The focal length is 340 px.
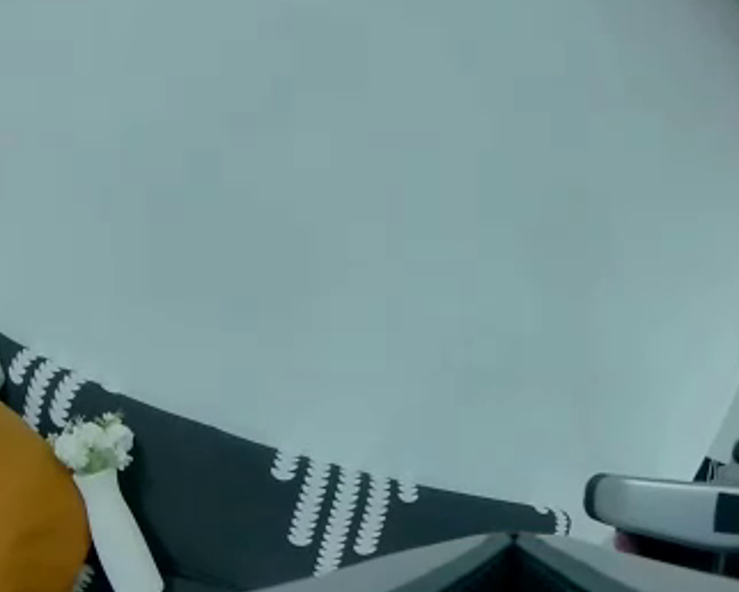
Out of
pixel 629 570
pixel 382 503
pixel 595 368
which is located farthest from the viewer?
pixel 595 368

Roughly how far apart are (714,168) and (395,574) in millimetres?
1340

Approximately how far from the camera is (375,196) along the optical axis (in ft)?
2.316

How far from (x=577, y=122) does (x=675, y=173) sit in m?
0.370

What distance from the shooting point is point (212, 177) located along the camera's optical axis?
69.0 cm

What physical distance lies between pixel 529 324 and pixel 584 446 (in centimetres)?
41.9

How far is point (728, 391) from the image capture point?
31.61 inches

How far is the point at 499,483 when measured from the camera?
2.480 ft

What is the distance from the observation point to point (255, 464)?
67.0 cm

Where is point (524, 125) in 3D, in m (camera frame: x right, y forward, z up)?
(0.313, 0.709, 0.400)

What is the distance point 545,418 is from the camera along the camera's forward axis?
2.476 ft

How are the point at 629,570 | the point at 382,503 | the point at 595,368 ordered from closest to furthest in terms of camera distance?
the point at 629,570, the point at 382,503, the point at 595,368

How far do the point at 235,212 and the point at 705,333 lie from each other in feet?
4.448

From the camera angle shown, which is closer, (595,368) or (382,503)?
(382,503)

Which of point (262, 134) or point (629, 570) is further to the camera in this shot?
point (262, 134)

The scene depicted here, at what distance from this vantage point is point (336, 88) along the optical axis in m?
0.690

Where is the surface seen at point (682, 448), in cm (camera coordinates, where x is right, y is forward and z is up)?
(108.8, 80.5, -53.0)

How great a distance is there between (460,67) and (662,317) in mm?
856

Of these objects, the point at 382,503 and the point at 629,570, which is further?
the point at 382,503

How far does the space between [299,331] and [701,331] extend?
1.186 metres

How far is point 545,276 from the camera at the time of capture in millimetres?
732

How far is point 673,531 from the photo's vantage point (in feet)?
0.262

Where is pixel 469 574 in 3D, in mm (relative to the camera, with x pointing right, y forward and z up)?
(20, 69, -71)
